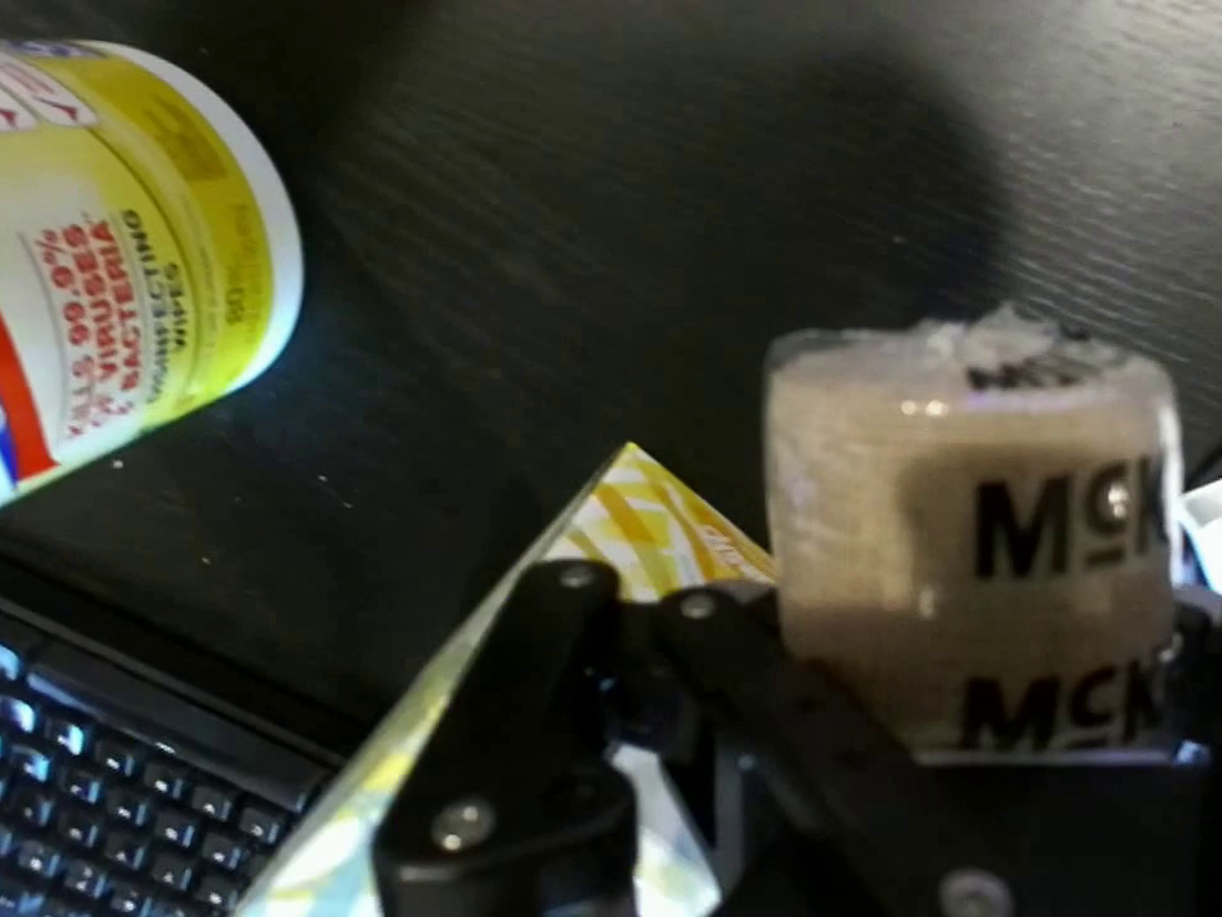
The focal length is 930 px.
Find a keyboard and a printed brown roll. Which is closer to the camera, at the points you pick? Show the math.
Keyboard: at (119, 800), depth ≈ 34.6 cm
Printed brown roll: at (974, 443), depth ≈ 10.8 cm
Depths: 10.8 < 34.6
Answer: printed brown roll
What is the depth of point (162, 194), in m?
0.23
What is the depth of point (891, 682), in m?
0.12
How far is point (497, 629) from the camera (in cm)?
11.6
